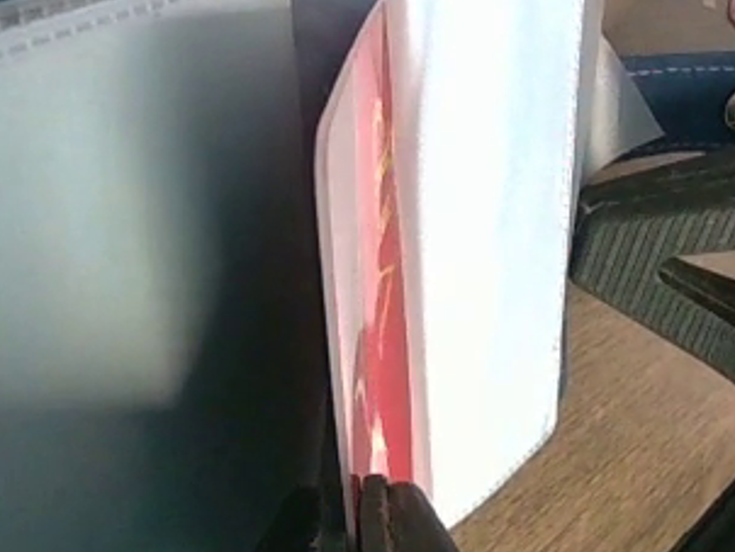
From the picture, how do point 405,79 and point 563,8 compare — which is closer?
point 405,79

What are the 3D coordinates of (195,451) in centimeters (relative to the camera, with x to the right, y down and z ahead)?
(-1.7, 1.7, 9.7)

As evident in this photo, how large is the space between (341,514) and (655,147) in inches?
4.67

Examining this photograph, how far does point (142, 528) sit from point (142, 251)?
1.09 inches

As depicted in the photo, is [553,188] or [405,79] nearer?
[405,79]

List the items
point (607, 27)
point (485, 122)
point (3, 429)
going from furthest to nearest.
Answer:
point (607, 27), point (485, 122), point (3, 429)

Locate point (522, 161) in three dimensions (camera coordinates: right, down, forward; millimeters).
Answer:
(22, -17, 137)

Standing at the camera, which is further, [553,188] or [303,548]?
[553,188]

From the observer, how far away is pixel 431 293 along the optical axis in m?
0.13

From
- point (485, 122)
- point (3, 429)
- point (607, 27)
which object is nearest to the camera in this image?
point (3, 429)

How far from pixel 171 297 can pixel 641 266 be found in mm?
103

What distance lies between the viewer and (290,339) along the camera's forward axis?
0.11 m

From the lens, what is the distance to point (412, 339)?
127 mm

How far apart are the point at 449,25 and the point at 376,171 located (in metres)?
0.02

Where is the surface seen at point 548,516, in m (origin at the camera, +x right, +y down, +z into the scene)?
(0.038, 0.051, 0.207)

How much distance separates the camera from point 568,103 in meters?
0.14

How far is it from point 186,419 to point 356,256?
0.92 inches

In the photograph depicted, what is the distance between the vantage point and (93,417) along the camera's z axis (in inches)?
3.34

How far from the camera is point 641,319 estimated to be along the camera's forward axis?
177 mm

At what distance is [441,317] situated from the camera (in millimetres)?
134

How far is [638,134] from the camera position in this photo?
6.71 inches

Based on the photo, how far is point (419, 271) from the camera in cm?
12.6

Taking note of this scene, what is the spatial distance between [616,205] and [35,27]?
0.12 metres
